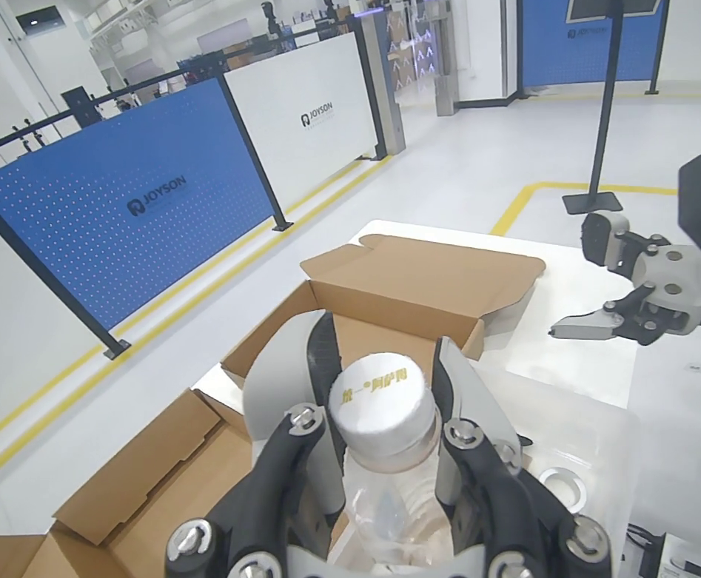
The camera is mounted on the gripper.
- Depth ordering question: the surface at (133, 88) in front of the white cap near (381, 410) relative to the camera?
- No.
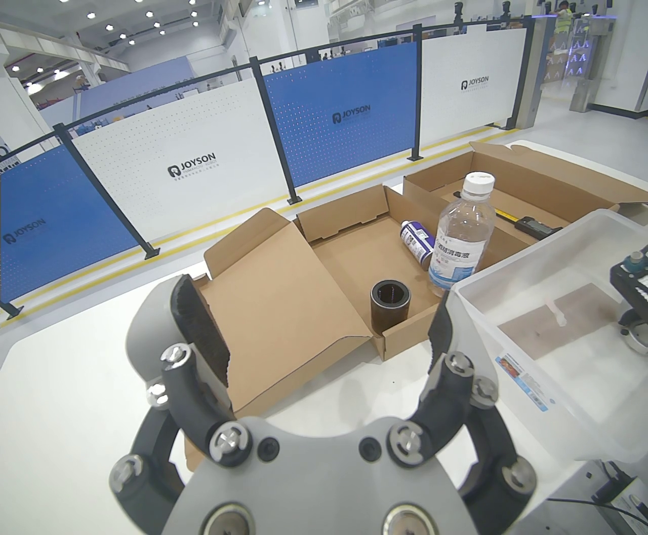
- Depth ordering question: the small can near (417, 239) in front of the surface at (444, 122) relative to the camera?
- Yes.
